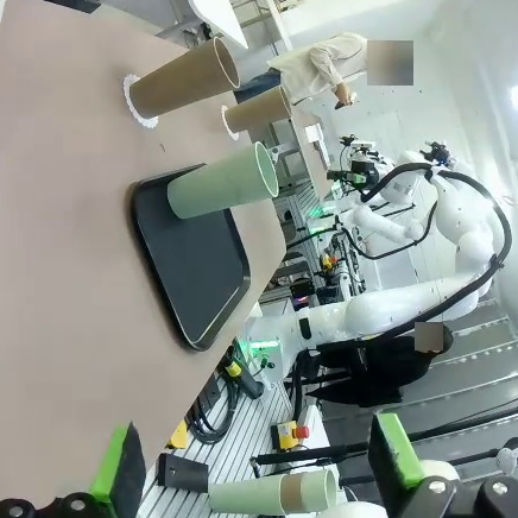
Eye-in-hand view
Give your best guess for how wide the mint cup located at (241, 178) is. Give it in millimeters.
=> about 71 mm
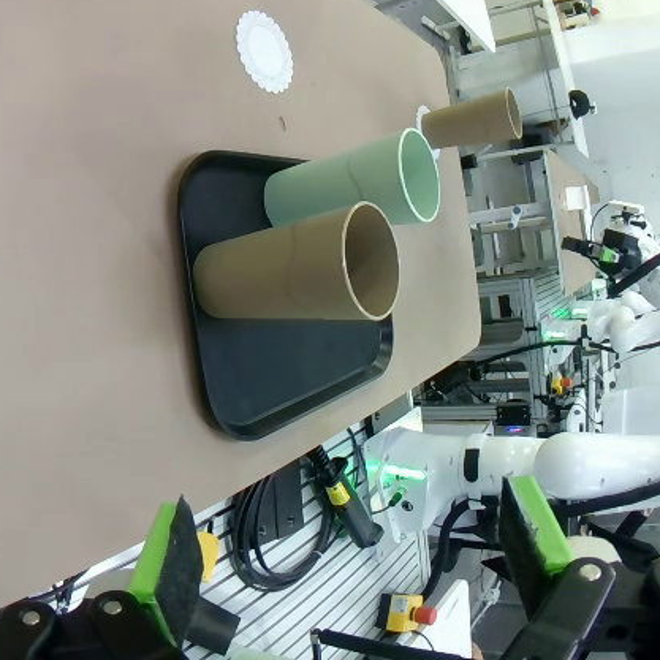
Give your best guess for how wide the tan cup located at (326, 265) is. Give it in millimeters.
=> about 71 mm
